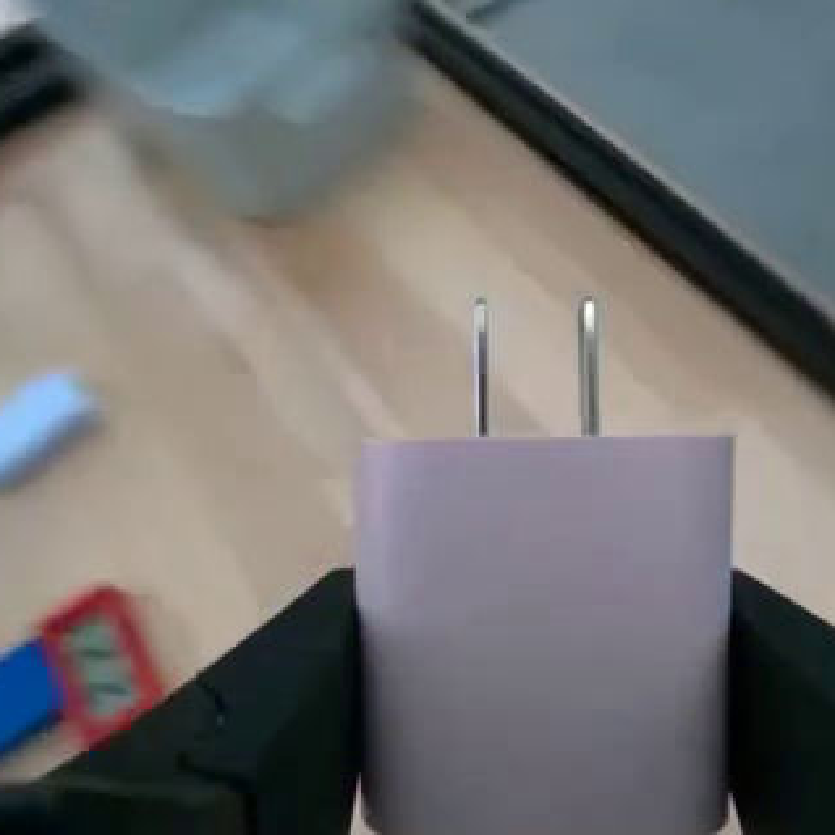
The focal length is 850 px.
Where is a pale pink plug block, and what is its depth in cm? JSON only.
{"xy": [543, 626], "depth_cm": 8.8}
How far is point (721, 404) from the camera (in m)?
0.362
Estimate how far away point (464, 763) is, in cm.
8.9
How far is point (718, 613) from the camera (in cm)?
8.9
